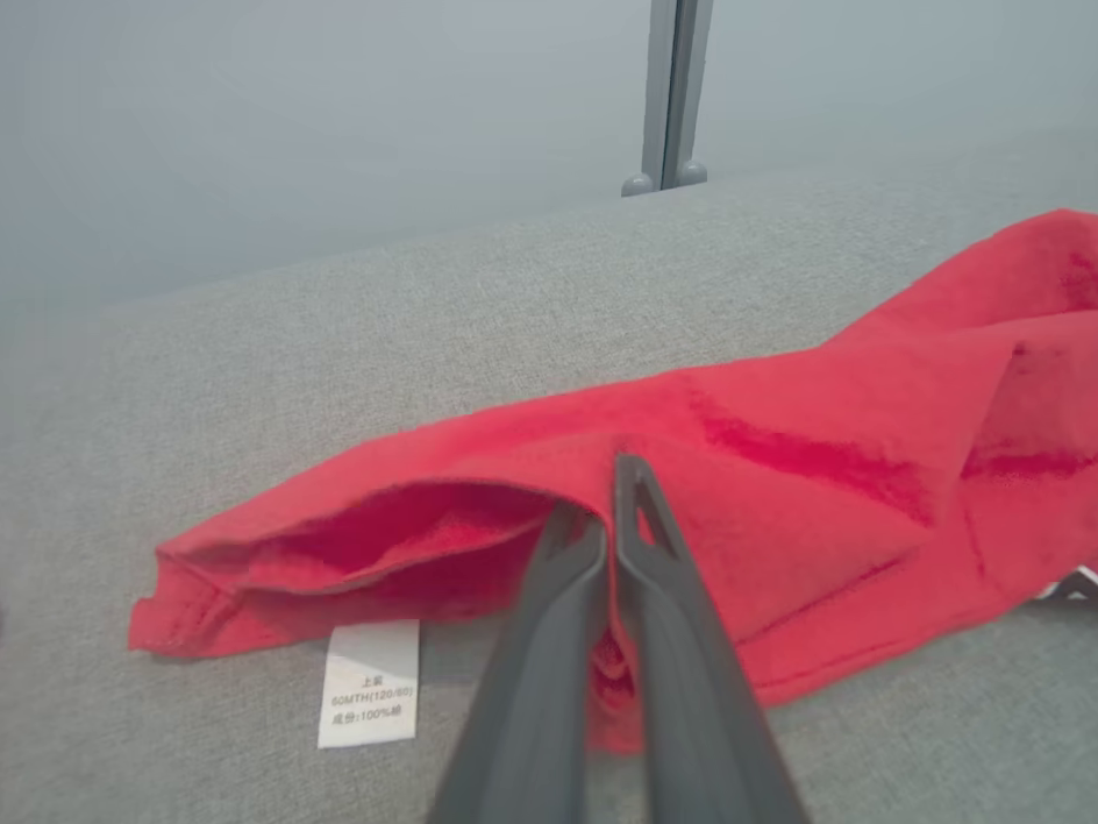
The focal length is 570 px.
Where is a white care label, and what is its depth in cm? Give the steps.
Position in the image: (371, 682)
Endpoints: (367, 744), (370, 624)
Span in the image = √((370 − 367)² + (744 − 624)²) = 120 px
True span ≈ 3.2 cm
Distance from the camera = focal length × true span ÷ span in the image = 570 × 3.2 ÷ 120 = 15.2 cm
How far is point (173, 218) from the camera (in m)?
0.494
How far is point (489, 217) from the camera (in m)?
0.618
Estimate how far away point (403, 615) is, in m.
0.171
